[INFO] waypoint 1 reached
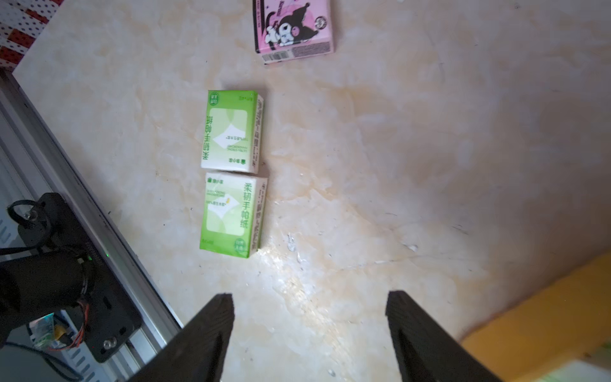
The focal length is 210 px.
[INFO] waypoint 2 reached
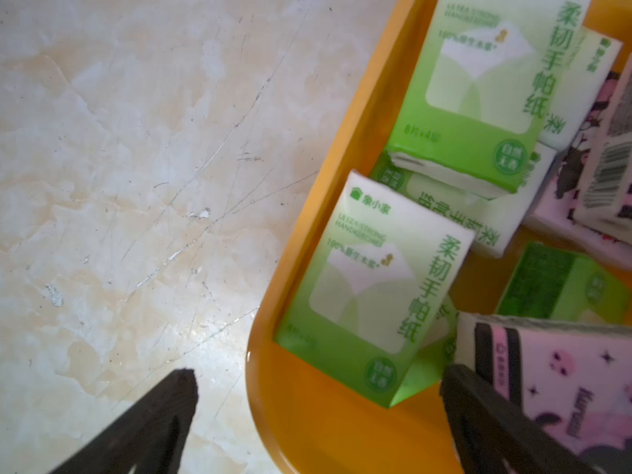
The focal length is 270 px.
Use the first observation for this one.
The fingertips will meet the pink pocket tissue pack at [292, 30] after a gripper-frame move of 1 cm to the left, 12 cm up and 18 cm forward.
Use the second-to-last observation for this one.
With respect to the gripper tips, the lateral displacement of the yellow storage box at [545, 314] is 18 cm to the right.
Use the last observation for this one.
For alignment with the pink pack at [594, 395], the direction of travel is right.
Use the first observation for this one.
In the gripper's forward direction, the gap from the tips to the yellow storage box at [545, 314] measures 5 cm.
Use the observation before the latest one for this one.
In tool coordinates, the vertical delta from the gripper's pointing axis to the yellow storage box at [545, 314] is 7 cm down.
